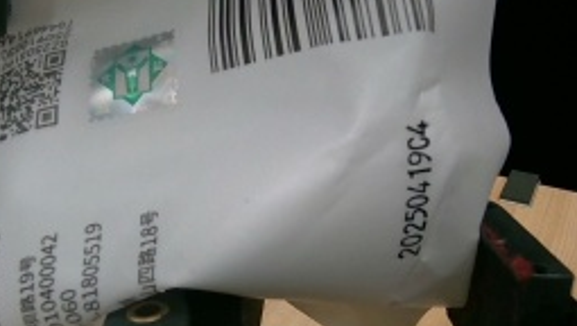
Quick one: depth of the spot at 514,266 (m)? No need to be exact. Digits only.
0.07
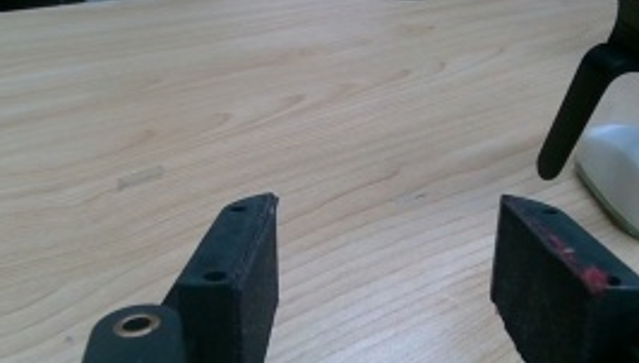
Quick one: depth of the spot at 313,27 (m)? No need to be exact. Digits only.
0.42
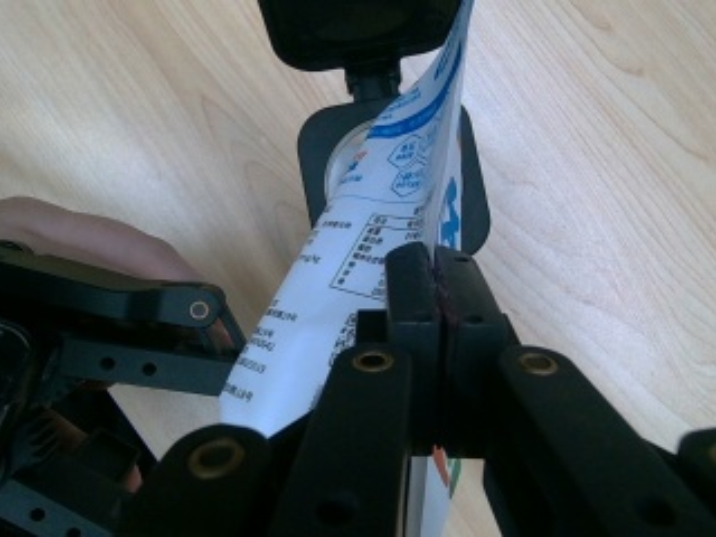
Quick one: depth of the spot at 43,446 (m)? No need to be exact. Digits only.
0.14
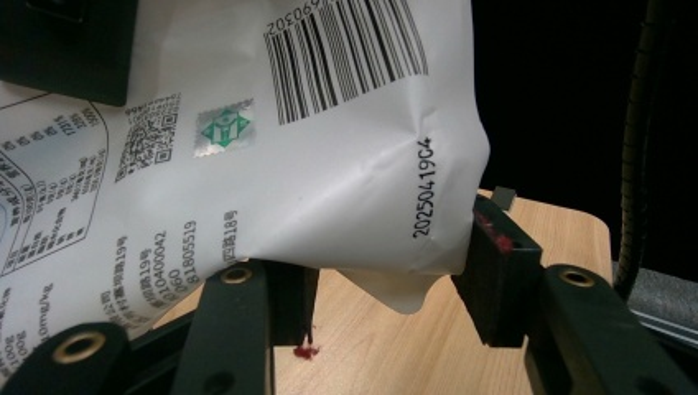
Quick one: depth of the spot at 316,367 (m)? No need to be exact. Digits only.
0.21
